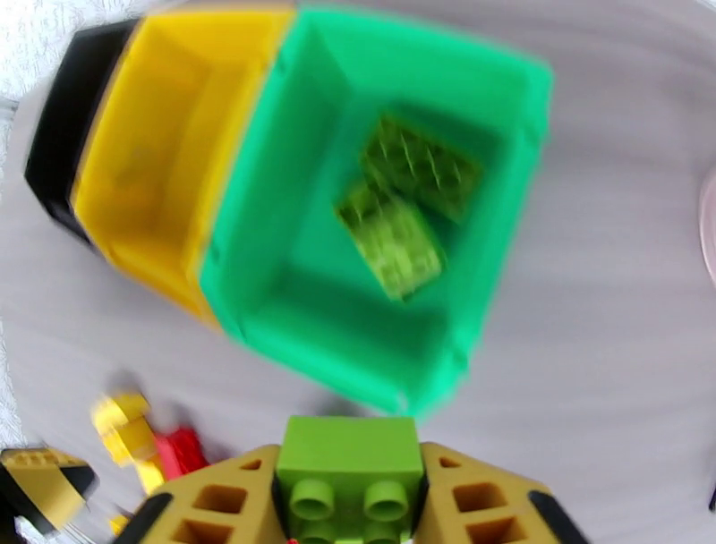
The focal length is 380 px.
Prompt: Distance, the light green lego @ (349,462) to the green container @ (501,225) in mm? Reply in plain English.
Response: A string stretched from the light green lego @ (349,462) to the green container @ (501,225) would measure 98 mm.

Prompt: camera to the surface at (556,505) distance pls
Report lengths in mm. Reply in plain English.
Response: Relative to the camera, the surface at (556,505) sits at a depth of 54 mm.

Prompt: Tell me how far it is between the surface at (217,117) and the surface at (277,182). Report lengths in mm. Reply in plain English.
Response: Taking depth into account, the surface at (217,117) and the surface at (277,182) are 107 mm apart.

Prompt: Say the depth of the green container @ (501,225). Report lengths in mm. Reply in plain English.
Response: The green container @ (501,225) is at a depth of 128 mm.

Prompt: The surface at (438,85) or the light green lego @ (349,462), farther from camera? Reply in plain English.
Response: Comparing the surface at (438,85) with the light green lego @ (349,462), the object at greater depth is the surface at (438,85).

